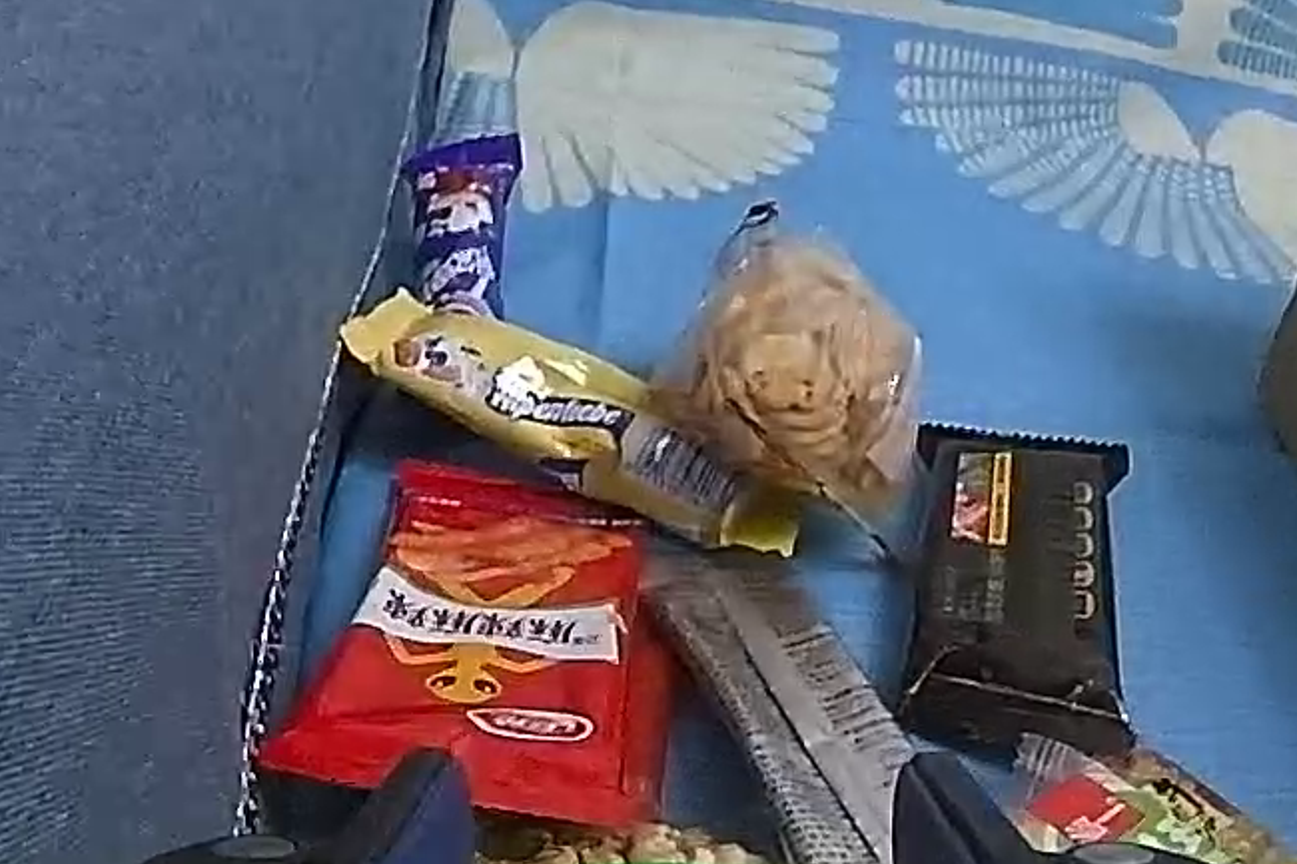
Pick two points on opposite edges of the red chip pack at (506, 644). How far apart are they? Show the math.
Physical size: about 6.8 cm
Edge pixels: (353, 617), (673, 675)
Apparent size = sqrt((673 - 353)^2 + (675 - 617)^2) = 325 px
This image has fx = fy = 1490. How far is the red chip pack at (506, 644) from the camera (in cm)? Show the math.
Distance = focal length * physical size / apparent size = 1490 * 6.8 / 325 = 31.2 cm
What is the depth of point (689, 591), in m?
0.333
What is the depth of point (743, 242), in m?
0.371
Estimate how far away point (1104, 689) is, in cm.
30.7
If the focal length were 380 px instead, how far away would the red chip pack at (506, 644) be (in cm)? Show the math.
Distance = focal length * physical size / apparent size = 380 * 6.8 / 325 = 8.0 cm
